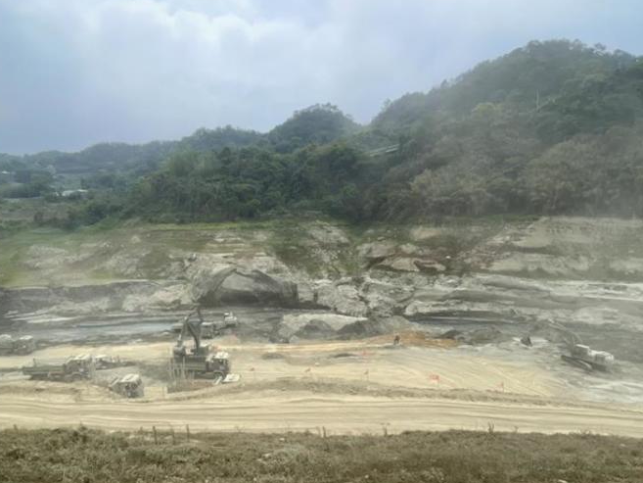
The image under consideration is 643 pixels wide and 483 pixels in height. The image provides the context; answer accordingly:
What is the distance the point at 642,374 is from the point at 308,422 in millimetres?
18894

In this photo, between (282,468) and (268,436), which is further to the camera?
(268,436)

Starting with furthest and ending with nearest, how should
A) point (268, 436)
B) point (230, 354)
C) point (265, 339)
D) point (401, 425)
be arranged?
point (265, 339) > point (230, 354) > point (401, 425) > point (268, 436)

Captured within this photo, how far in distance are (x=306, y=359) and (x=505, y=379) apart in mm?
10804

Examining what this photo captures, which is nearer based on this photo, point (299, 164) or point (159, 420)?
point (159, 420)

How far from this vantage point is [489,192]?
50407 mm

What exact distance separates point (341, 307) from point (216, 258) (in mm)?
16057

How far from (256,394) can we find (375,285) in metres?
26.4

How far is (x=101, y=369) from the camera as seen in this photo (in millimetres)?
23959

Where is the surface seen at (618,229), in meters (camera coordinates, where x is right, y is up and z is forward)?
(25.72, 0.79, 42.45)

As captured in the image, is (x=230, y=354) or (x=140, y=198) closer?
(x=230, y=354)

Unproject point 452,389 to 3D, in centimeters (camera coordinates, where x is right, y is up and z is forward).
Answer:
(605, -695, 2124)

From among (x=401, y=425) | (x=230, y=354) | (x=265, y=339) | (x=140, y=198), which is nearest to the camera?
(x=401, y=425)

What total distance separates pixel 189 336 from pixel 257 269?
45.5ft

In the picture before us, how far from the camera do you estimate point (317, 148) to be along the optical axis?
7332 cm

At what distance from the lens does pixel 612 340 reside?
29.8 meters

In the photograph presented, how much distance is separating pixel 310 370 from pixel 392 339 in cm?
869

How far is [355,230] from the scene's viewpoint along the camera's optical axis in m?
56.7

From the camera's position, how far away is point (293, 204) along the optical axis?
63.5 m

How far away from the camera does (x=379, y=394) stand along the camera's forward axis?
19.5 meters

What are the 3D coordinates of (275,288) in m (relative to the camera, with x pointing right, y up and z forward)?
(-4.37, -4.44, 41.70)

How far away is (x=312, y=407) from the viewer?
17.5 metres

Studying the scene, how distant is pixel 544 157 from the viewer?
174ft
